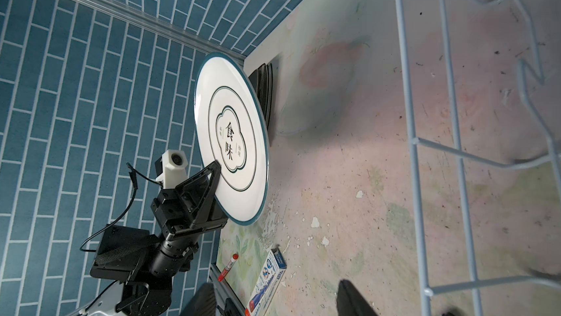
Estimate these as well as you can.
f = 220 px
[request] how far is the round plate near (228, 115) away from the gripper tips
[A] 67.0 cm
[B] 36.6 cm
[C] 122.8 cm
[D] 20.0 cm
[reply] D
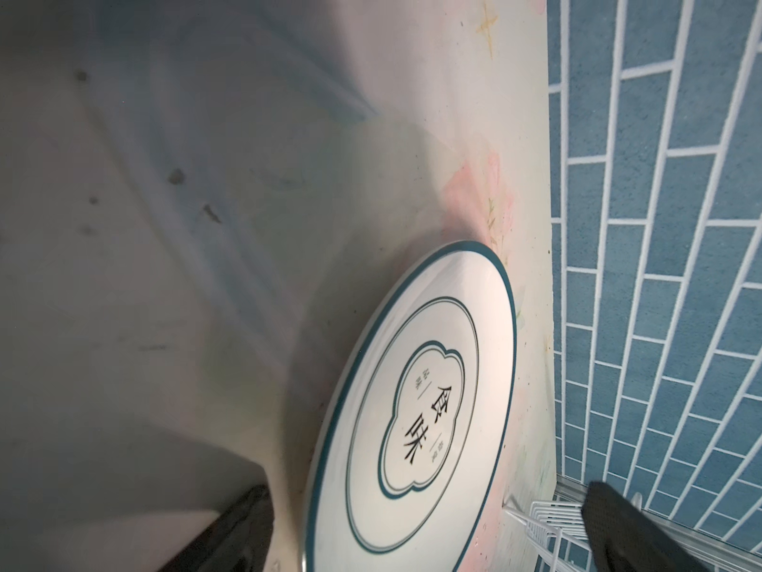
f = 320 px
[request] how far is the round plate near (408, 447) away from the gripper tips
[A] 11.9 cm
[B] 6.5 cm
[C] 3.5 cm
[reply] B
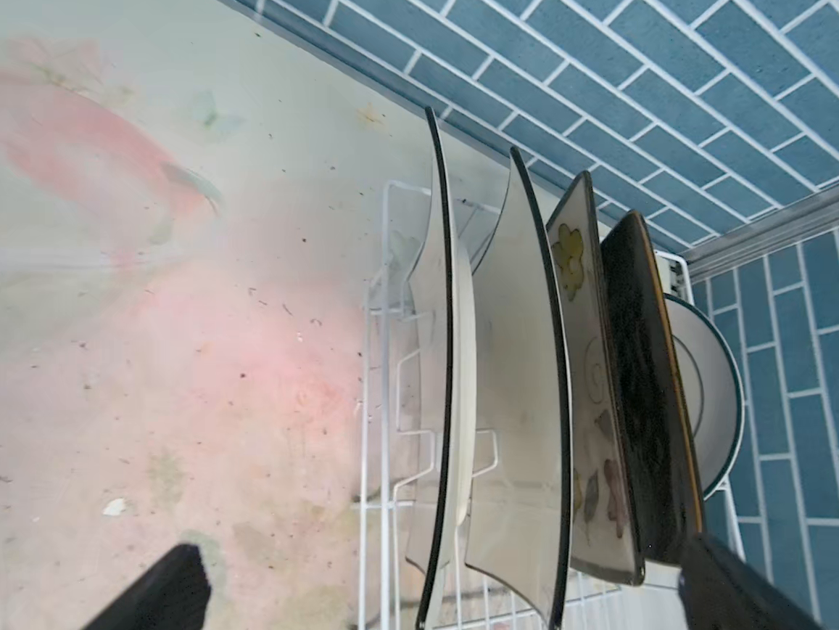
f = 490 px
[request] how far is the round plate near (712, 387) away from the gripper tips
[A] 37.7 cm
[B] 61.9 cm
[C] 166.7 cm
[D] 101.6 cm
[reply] A
